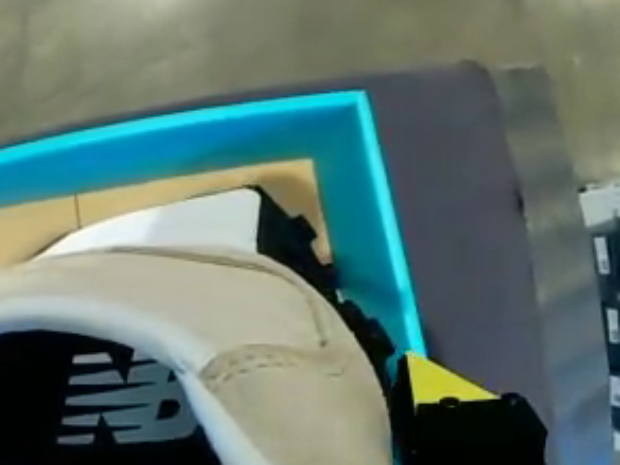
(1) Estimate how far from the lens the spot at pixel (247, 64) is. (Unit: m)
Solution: 1.173 m from the camera.
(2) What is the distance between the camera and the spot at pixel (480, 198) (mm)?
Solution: Maybe 427 mm.
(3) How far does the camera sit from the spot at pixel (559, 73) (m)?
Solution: Roughly 1.412 m from the viewpoint.
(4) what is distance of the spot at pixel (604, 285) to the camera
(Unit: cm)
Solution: 102.5 cm.
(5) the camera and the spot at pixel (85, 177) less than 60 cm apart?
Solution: Yes.
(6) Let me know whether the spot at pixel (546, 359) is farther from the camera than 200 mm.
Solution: Yes.
